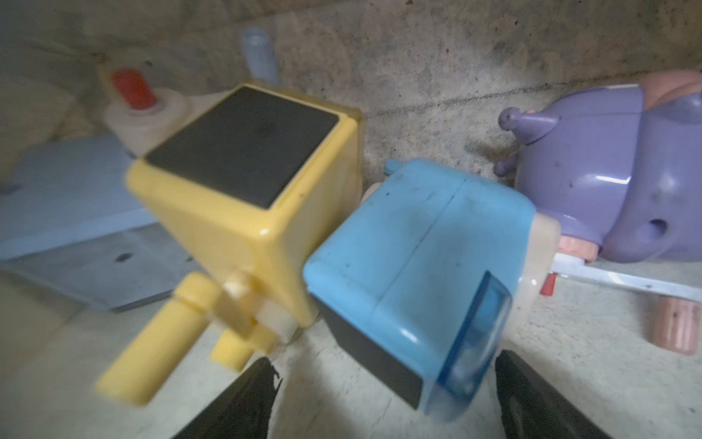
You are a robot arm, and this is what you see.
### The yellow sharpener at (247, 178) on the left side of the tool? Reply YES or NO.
YES

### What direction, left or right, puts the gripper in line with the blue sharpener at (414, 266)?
right

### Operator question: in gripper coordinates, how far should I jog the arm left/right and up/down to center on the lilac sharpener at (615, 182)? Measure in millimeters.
102 mm right / 56 mm up

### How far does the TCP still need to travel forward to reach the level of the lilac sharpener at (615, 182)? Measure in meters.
about 0.038 m

